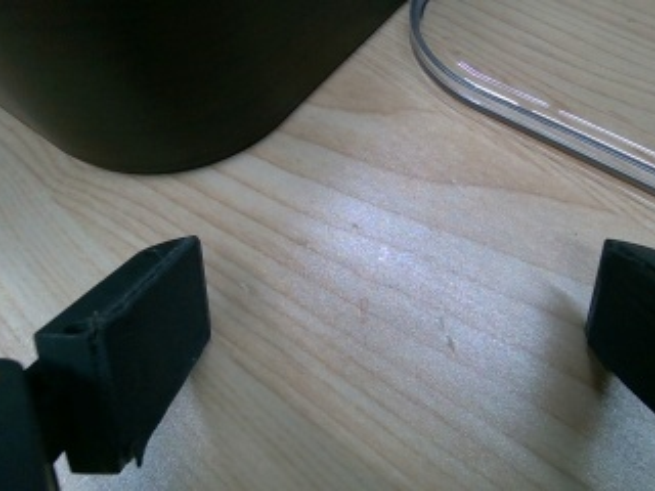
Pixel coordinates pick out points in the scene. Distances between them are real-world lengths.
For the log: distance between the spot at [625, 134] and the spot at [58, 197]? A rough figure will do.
My estimate is 16 centimeters.
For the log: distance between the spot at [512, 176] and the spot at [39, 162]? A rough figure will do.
My estimate is 13 centimeters.
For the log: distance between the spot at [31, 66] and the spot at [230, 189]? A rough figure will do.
My estimate is 5 centimeters.
